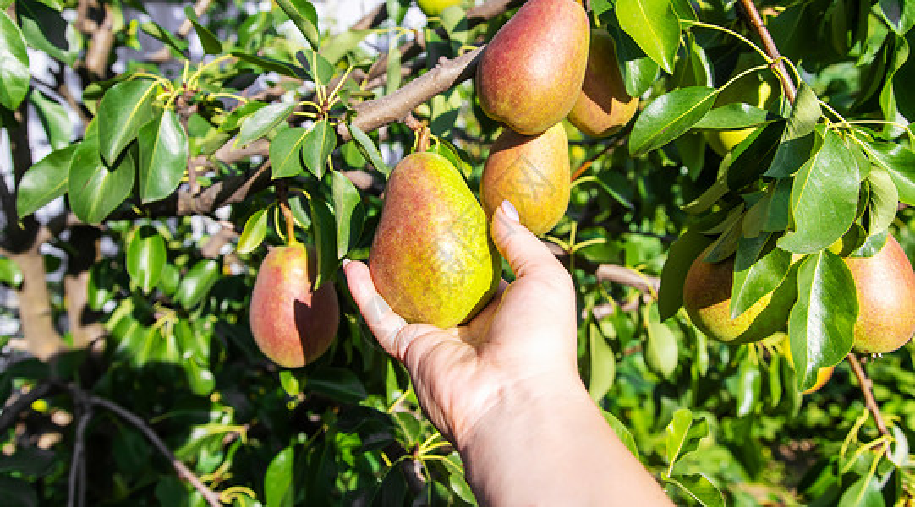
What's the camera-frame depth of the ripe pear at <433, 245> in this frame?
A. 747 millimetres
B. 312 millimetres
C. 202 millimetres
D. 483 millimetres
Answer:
D
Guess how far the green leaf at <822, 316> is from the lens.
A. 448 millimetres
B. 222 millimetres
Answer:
A
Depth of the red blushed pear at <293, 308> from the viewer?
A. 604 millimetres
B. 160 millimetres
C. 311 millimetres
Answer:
A
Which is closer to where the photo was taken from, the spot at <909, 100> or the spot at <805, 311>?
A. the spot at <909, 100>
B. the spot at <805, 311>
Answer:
B
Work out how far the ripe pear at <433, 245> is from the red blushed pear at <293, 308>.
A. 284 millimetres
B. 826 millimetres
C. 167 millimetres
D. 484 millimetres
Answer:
C
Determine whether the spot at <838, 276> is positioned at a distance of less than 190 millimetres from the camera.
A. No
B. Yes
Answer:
A
